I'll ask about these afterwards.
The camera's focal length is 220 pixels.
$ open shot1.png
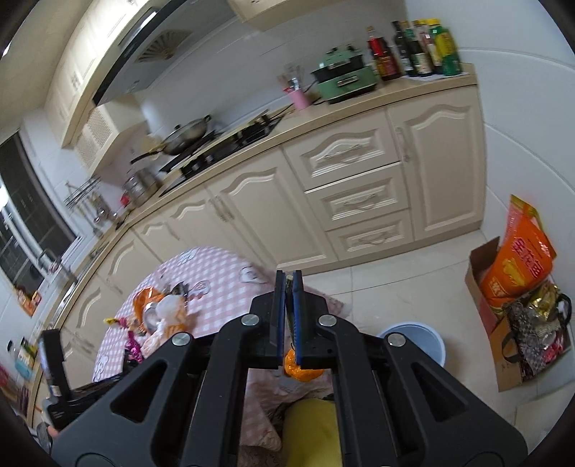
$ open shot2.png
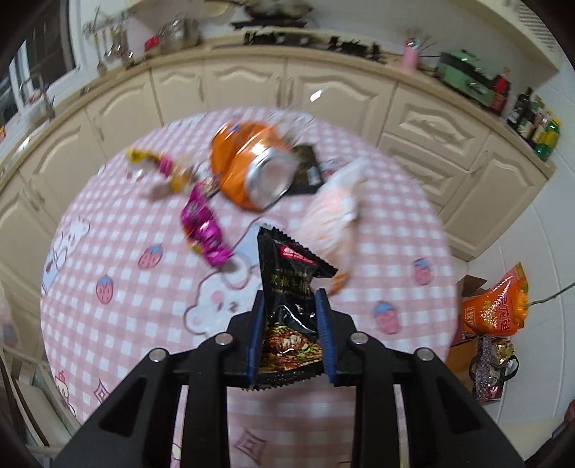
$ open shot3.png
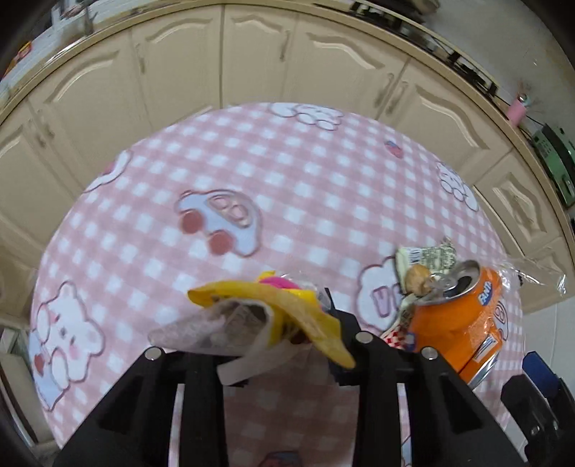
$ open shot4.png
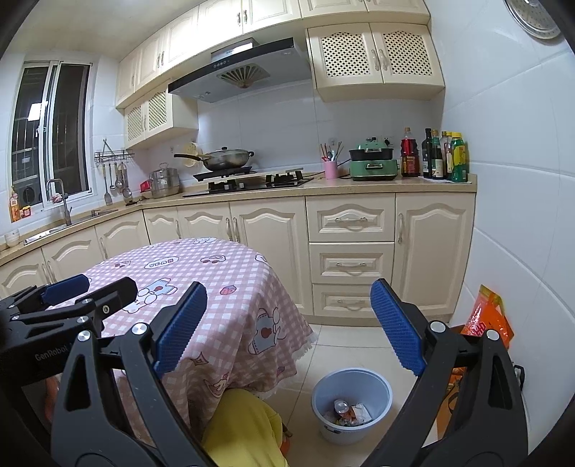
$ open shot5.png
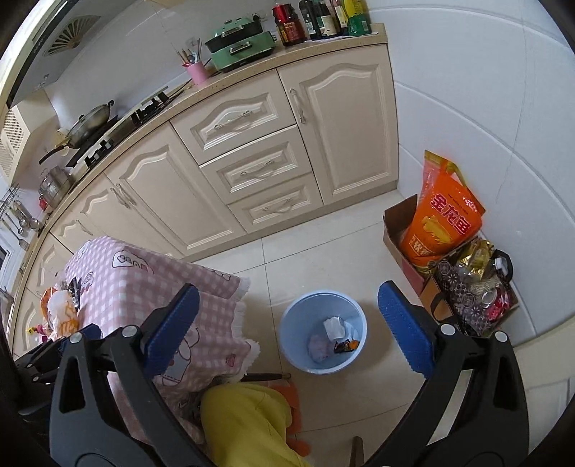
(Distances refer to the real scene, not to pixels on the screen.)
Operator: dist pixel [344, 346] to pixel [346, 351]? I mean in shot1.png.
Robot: 0.1 inches.
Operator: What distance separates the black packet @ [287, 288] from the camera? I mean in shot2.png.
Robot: 4.8 inches.
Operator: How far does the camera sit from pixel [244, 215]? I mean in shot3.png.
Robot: 5.8 inches.
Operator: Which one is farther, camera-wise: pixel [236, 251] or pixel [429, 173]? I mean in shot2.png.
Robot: Pixel [429, 173].
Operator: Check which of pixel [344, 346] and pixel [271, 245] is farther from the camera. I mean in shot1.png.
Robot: Pixel [271, 245].
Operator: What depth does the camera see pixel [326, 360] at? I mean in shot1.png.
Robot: 2.5 inches.
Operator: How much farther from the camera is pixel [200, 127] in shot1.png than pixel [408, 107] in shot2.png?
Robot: 20.2 inches.
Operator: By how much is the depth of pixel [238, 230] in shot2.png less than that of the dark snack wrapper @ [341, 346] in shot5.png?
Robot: 17.7 inches.
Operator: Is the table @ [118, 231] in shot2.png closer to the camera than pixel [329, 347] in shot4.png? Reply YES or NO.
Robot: YES.
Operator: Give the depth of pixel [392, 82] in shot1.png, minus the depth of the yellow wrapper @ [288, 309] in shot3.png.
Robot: 25.7 inches.
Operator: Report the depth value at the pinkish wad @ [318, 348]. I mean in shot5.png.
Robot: 27.3 inches.
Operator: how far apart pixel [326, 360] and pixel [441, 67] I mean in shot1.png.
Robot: 38.3 inches.
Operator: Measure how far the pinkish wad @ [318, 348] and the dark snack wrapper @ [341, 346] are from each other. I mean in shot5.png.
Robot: 3.2 inches.
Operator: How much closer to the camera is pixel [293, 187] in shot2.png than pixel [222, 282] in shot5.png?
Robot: 9.3 inches.
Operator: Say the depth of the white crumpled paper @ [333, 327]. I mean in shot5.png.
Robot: 28.2 inches.
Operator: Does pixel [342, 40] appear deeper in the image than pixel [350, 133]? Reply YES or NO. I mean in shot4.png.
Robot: NO.
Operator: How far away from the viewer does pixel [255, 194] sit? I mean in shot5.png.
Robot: 36.8 inches.
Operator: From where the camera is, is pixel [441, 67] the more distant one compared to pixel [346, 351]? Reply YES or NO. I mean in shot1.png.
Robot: YES.
